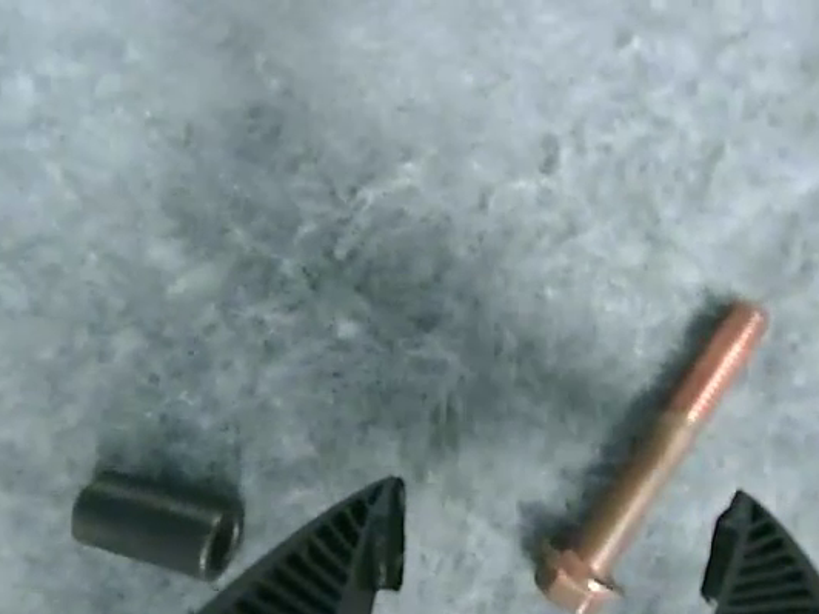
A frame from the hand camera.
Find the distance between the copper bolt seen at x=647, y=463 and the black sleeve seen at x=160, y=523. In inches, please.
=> 4.2
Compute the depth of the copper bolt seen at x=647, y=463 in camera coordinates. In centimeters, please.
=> 14.6
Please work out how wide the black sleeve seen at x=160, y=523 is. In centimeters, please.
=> 1.8
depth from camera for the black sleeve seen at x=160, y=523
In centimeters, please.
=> 15.3
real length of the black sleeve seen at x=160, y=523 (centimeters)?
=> 3.7
